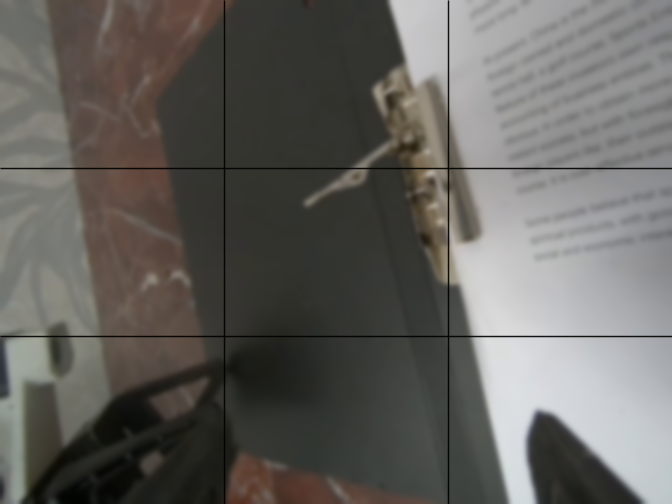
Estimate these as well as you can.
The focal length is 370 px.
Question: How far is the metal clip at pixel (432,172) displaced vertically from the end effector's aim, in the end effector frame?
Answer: Up 1.0 inches

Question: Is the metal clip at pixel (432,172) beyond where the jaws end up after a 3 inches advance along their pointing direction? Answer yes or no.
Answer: Yes

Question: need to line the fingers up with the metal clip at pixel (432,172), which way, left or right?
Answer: Right

